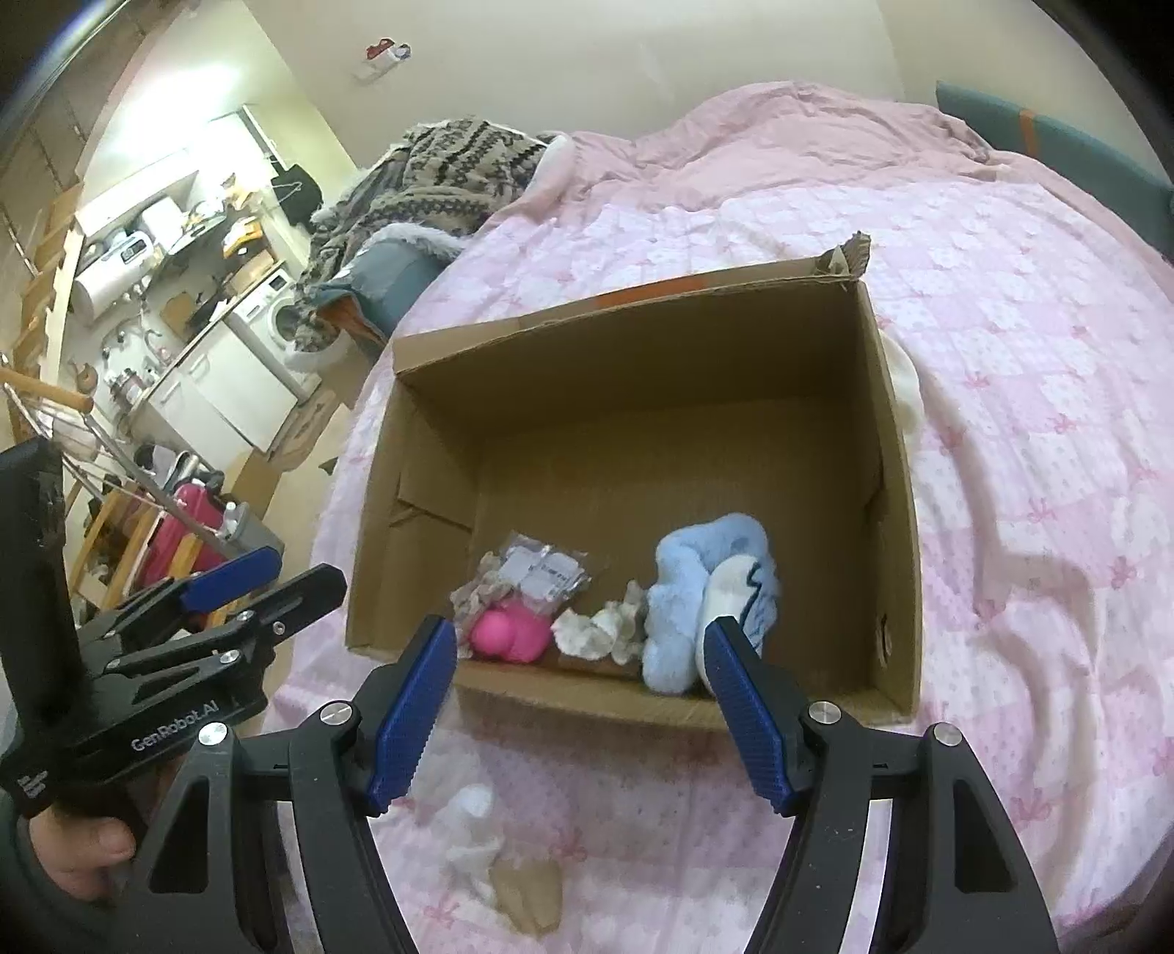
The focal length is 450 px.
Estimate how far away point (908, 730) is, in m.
0.161
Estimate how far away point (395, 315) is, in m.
0.565
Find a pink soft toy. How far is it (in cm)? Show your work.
Location: (511, 634)
Edges: (482, 615), (539, 656)
Apparent size = √((539 - 482)² + (656 - 615)²) = 70 px
True size ≈ 4.5 cm
Distance from the camera = focal length · true size / apparent size = 450 · 4.5 / 70 = 28.9 cm
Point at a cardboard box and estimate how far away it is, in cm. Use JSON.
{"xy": [601, 425], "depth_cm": 31.8}
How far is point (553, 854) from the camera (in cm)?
19.7
